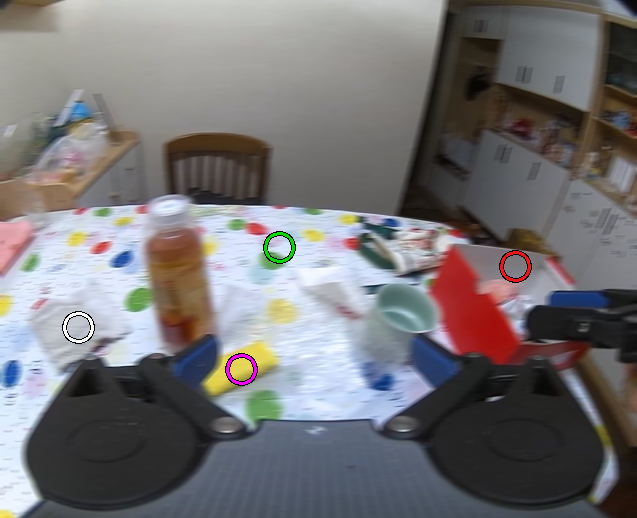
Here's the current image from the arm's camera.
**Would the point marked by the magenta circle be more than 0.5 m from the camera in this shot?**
Nope

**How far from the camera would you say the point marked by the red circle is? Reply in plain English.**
Looks like 0.459 m.

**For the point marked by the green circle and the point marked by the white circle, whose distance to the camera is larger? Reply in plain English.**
The point marked by the green circle is further.

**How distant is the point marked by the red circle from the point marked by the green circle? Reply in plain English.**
The distance is about 0.435 m.

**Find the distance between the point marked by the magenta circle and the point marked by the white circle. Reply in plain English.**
It comes to 0.226 m.

